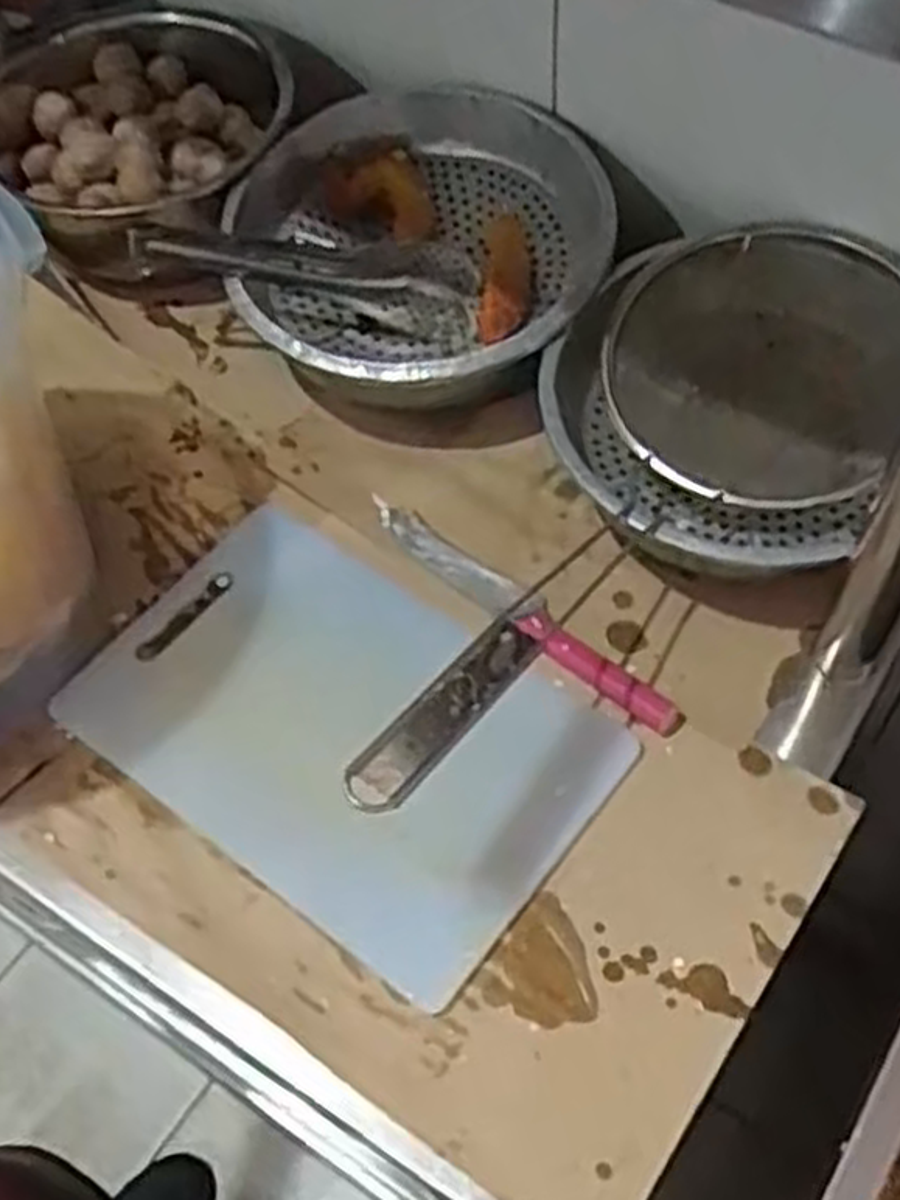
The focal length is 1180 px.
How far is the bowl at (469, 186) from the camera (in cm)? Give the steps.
Opposite edges: (221, 226), (620, 226)
Real span ≈ 27.5 cm
Span in pixels = 620 - 221 = 399 px
Distance from the camera = focal length · real span / span in pixels = 1180 · 27.5 / 399 = 81.3 cm
